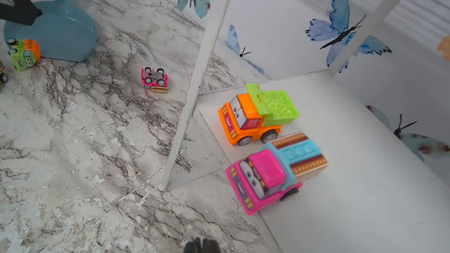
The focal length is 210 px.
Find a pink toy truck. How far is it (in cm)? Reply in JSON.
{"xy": [155, 79], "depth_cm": 37.5}
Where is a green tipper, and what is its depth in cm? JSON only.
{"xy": [273, 103], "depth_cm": 14.8}
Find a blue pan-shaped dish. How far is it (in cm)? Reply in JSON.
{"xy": [64, 31], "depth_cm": 41.1}
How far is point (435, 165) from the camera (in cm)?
37.5
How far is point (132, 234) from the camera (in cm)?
25.3
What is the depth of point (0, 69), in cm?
30.9
